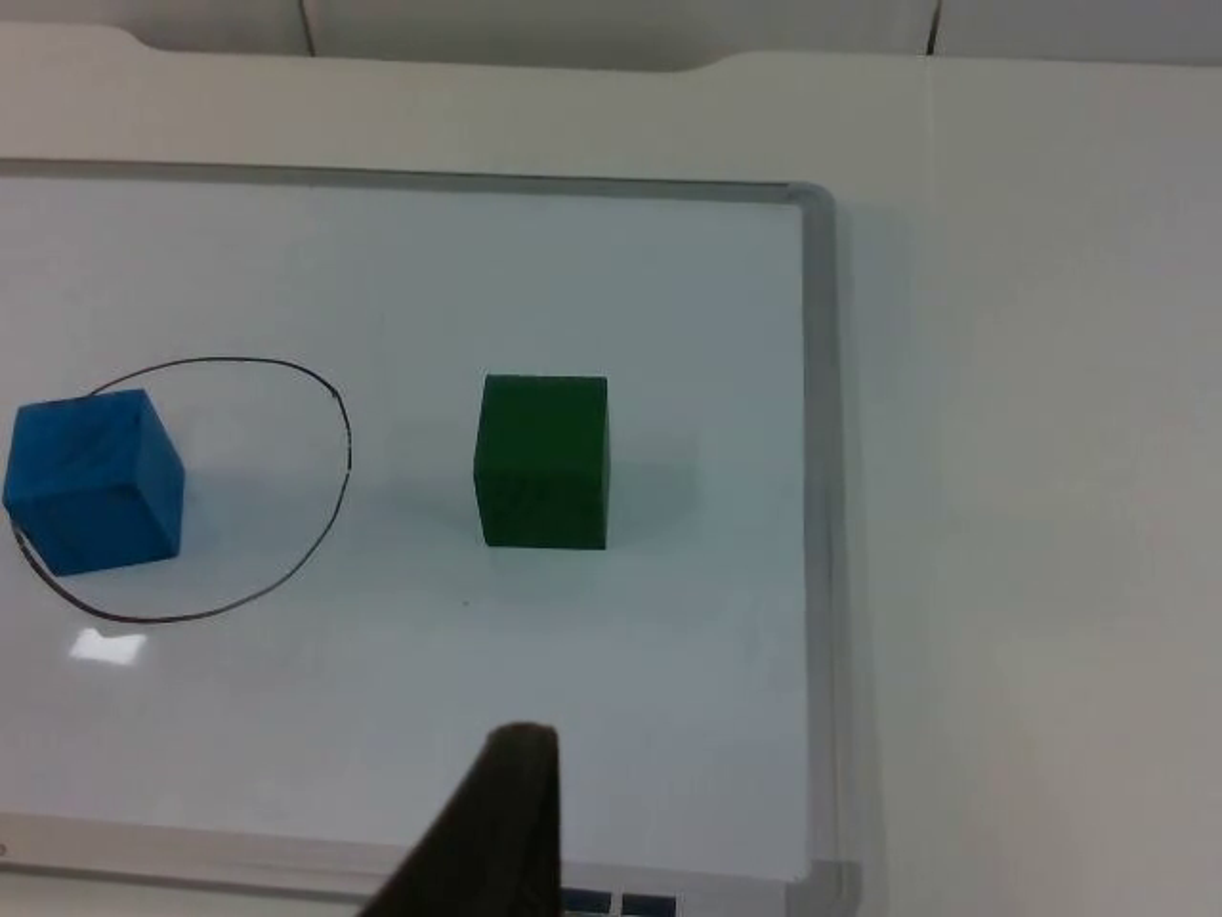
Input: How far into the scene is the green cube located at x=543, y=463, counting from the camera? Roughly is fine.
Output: 43 centimeters, roughly.
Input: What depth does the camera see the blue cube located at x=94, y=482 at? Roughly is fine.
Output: I'd say 43 centimeters.
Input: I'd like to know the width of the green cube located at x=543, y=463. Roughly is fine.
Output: Probably around 5 centimeters.
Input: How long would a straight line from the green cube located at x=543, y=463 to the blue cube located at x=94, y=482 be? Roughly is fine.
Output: Close to 16 centimeters.
